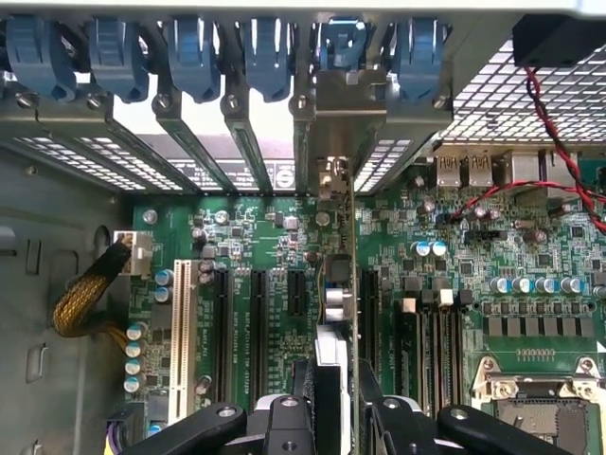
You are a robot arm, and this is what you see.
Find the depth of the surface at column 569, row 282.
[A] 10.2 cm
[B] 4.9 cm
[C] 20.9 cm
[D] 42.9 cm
C
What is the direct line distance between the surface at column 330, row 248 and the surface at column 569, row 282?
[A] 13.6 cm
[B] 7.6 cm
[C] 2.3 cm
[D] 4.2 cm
A
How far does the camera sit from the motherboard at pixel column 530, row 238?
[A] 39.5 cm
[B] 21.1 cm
B
